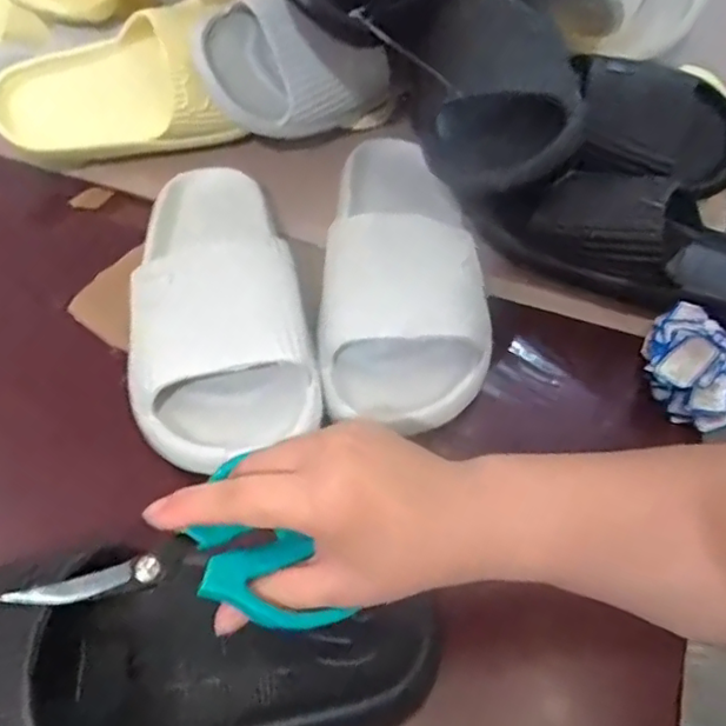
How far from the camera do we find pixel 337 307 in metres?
0.426

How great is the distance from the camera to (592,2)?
0.539m

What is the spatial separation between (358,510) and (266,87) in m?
0.404

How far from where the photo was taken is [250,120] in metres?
0.537

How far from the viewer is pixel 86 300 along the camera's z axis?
18.56 inches

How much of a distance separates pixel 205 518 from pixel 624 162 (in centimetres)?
38.6

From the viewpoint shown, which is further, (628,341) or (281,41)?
(281,41)

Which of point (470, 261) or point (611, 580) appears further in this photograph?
point (470, 261)

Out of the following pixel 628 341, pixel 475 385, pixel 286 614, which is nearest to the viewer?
pixel 286 614

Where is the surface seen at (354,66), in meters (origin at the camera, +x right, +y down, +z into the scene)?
(-0.006, -0.230, 0.532)

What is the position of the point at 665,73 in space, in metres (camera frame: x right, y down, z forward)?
(0.218, -0.209, 0.497)

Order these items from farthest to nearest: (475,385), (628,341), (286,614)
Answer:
(628,341) > (475,385) > (286,614)

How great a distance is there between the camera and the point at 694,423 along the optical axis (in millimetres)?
413

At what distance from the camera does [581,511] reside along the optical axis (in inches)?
11.99

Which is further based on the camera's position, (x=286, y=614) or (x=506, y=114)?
(x=506, y=114)

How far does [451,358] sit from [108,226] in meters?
0.298

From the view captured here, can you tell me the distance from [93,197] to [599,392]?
1.349 ft

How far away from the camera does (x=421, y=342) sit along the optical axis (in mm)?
412

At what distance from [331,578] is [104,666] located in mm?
119

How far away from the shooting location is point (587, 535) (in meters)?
0.302

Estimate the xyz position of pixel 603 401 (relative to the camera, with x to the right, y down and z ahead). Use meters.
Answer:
(0.151, 0.024, 0.434)

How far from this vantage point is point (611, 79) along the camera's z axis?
1.589ft

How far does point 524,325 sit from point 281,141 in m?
0.261
